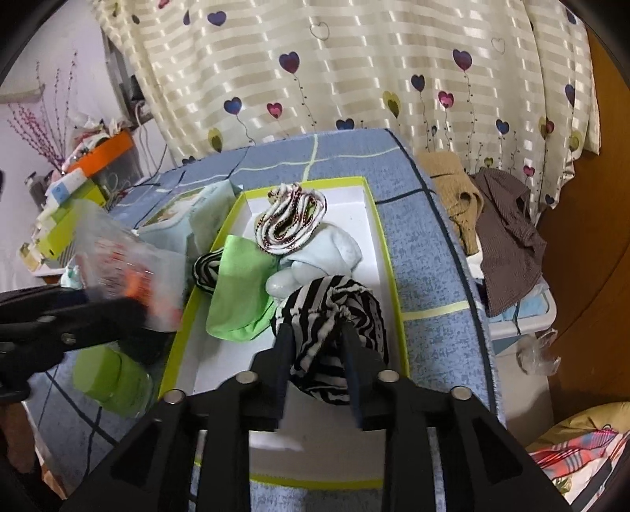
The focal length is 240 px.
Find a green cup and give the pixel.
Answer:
[114, 378]

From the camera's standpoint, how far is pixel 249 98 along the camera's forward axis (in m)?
0.48

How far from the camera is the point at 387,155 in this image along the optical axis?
14.12 inches

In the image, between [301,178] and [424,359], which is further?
[301,178]

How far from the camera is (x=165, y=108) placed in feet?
1.56

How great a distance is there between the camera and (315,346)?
108 millimetres

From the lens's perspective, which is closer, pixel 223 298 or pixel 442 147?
pixel 223 298

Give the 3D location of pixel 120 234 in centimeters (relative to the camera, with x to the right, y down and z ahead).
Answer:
(-9.0, -1.6, 8.6)

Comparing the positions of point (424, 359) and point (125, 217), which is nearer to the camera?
point (424, 359)

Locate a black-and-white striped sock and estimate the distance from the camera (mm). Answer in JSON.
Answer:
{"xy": [335, 299], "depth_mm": 123}

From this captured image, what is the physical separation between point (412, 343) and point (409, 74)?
22.90 inches

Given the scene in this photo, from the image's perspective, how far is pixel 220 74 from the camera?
0.43m

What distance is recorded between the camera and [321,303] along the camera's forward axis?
12.0 cm

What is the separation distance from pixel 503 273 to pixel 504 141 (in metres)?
0.43

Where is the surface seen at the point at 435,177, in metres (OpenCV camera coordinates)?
(0.252, -0.187, 0.435)

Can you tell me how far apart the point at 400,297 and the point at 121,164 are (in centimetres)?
97.7

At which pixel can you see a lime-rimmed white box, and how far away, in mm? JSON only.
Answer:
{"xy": [376, 221], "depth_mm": 212}

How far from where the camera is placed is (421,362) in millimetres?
143

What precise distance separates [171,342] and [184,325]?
0.152 ft

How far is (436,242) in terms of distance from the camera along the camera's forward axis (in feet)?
0.67
